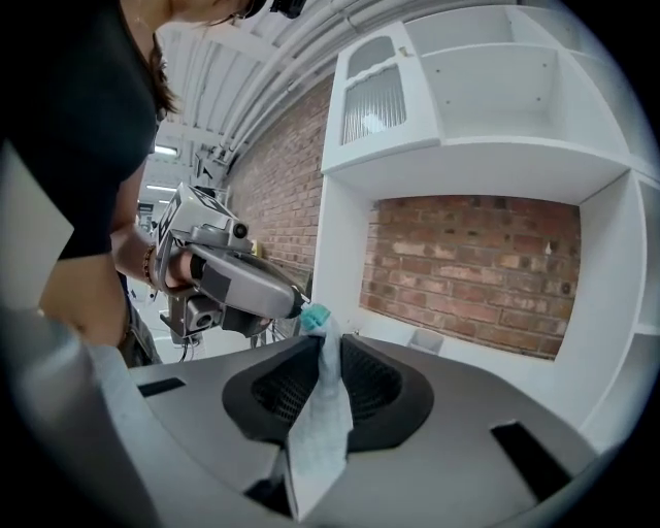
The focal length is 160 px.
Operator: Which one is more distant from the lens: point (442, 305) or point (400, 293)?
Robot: point (400, 293)
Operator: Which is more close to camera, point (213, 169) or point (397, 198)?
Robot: point (397, 198)
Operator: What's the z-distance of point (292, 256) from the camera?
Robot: about 1.046m
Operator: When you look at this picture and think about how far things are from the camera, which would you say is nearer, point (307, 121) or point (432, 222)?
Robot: point (432, 222)
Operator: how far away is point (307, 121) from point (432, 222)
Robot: about 1.226m
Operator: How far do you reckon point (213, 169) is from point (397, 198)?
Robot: about 3.849m
